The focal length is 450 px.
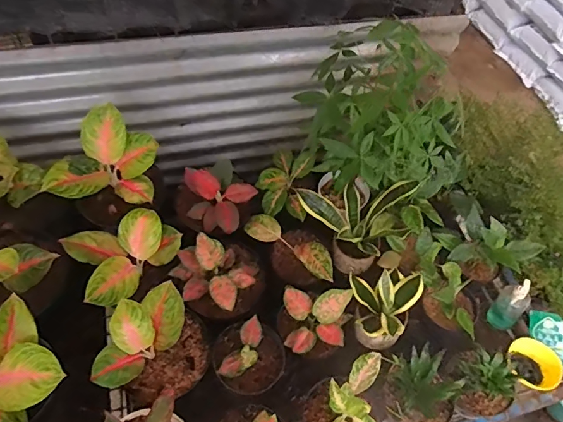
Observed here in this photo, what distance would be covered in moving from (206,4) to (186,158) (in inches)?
20.84

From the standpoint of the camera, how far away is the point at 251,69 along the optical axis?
134.5cm

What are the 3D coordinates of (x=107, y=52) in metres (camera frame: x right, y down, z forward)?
(-0.459, -0.416, 1.172)

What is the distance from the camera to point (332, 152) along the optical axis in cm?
114.5

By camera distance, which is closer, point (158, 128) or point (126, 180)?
point (126, 180)

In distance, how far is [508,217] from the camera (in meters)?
1.433

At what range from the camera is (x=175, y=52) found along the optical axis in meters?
1.236

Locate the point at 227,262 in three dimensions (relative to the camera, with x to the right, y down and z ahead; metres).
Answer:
(-0.149, 0.141, 1.221)

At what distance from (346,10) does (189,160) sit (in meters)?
0.706

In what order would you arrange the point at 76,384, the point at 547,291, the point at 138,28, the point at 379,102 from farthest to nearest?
the point at 76,384
the point at 547,291
the point at 138,28
the point at 379,102

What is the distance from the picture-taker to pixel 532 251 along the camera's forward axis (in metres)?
1.305

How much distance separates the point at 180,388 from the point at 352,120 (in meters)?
0.757

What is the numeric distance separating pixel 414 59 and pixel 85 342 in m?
1.304

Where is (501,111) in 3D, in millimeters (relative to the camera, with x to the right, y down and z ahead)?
(843, -382, 1709)

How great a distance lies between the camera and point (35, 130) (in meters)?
1.328

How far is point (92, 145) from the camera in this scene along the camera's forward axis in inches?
49.96

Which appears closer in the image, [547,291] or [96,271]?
[96,271]

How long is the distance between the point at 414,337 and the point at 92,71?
123.4 cm

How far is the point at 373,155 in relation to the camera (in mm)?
1057

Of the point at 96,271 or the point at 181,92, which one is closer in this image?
the point at 96,271

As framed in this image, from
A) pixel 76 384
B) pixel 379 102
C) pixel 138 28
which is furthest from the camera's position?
pixel 76 384

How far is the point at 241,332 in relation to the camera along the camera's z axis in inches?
43.04

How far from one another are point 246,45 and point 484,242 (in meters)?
0.890
